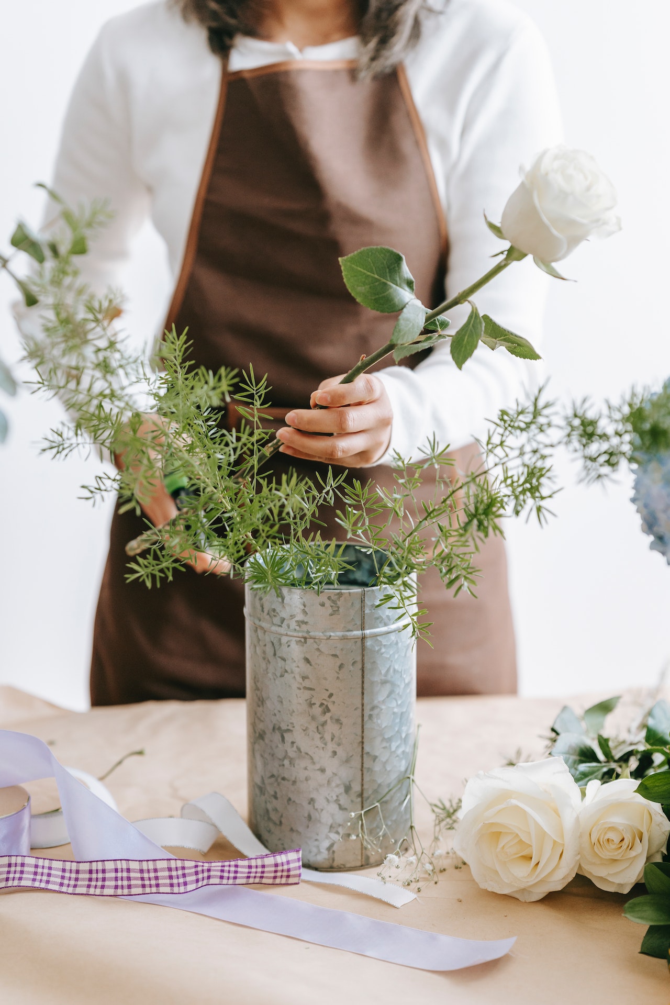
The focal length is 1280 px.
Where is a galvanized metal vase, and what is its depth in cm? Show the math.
Pixel: (327, 723)
Opposite edges: (323, 590), (335, 869)
Apparent size = √((335 - 323)² + (869 - 590)²) = 279 px
Physical size ≈ 18.9 cm
Distance from the camera = focal length · physical size / apparent size = 1280 · 18.9 / 279 = 86.7 cm
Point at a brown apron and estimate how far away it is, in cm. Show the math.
Pixel: (297, 332)
Opposite edges: (241, 693), (326, 65)
Apparent size = √((326 - 241)² + (693 - 65)²) = 634 px
Physical size ≈ 62.4 cm
Distance from the camera = focal length · physical size / apparent size = 1280 · 62.4 / 634 = 126.0 cm
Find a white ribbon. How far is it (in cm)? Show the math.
Pixel: (202, 837)
Opposite edges: (36, 813), (413, 894)
Apparent size = √((413 - 36)² + (894 - 813)²) = 386 px
Physical size ≈ 27.2 cm
Distance from the camera = focal length · physical size / apparent size = 1280 · 27.2 / 386 = 90.2 cm
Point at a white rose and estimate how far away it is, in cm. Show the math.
Pixel: (521, 828)
Opposite edges: (509, 893), (534, 762)
Apparent size = √((534 - 509)² + (893 - 762)²) = 133 px
Physical size ≈ 8.6 cm
Distance from the camera = focal length · physical size / apparent size = 1280 · 8.6 / 133 = 82.8 cm
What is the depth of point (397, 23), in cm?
123.3
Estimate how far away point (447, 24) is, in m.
1.248
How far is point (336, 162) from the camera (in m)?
1.241
